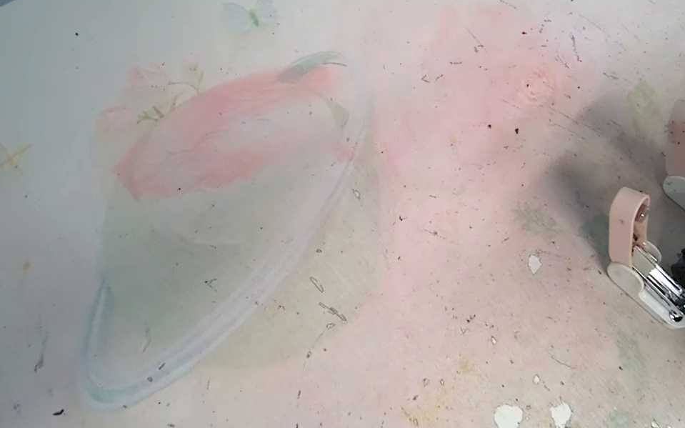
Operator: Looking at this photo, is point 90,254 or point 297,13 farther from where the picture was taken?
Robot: point 297,13
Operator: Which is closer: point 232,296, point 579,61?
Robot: point 232,296
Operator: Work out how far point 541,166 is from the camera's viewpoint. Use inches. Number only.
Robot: 14.0
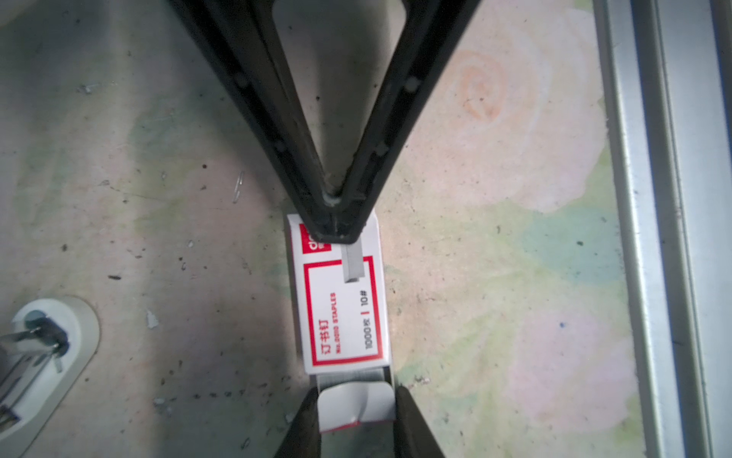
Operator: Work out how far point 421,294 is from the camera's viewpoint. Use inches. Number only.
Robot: 3.9
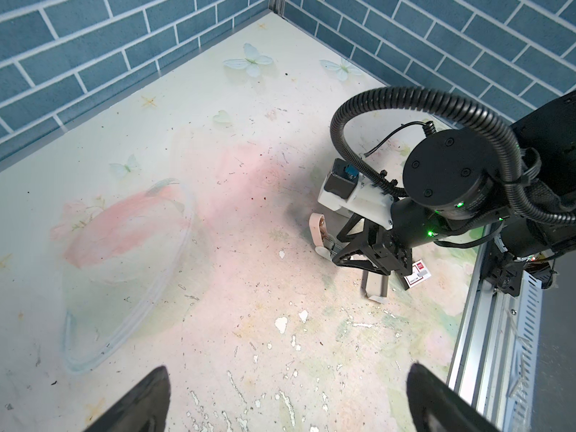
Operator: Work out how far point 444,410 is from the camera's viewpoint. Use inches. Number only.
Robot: 2.6
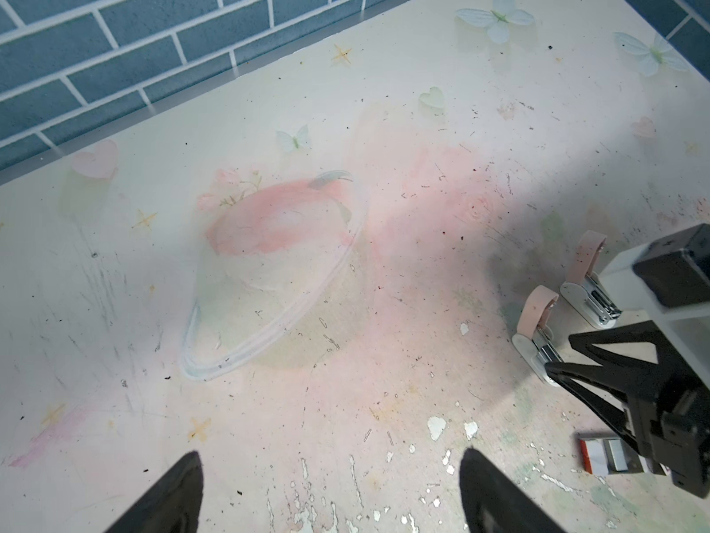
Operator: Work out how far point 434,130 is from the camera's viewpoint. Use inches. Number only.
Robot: 16.4
